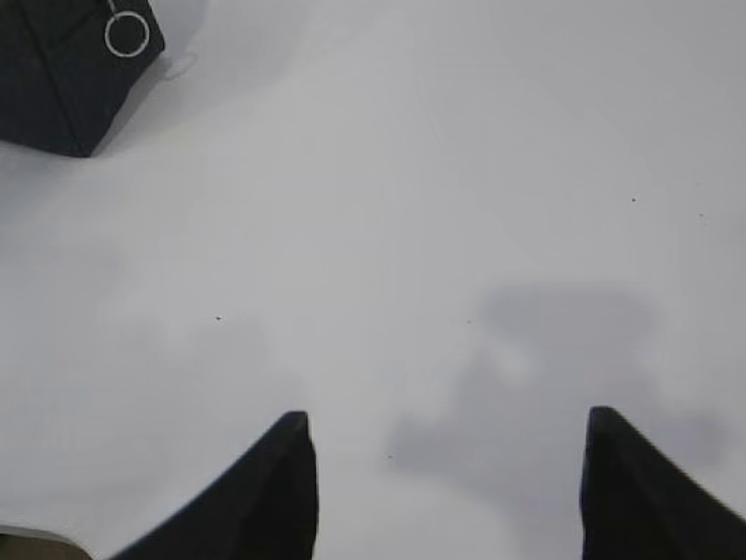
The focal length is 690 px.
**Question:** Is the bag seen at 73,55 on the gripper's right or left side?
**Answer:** For the bag seen at 73,55, it's left.

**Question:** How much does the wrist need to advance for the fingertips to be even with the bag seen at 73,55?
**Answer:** 0.360 m more.

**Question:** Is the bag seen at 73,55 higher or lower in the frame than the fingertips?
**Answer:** The bag seen at 73,55 is higher in the frame.

